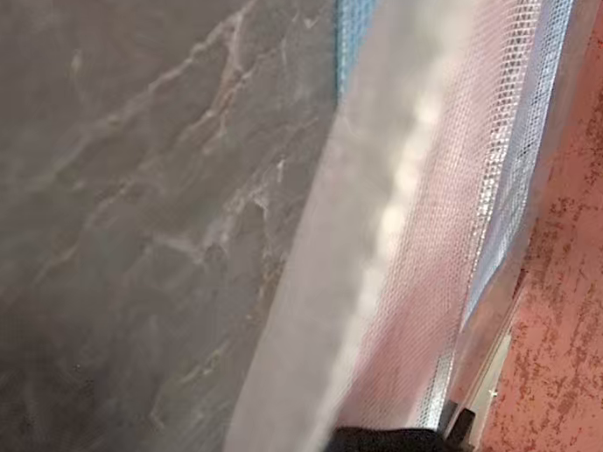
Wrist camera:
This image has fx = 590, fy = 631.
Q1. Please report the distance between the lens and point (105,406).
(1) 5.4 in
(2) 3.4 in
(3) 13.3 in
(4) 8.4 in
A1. 2

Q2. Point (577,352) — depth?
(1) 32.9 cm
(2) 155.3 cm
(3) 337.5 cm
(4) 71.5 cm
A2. 4

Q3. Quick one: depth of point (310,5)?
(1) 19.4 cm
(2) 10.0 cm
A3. 2

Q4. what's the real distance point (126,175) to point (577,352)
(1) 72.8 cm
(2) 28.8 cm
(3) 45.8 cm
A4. 1

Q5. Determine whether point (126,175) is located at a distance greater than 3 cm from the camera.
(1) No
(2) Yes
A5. 2

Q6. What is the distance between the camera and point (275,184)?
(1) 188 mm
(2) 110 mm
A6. 2

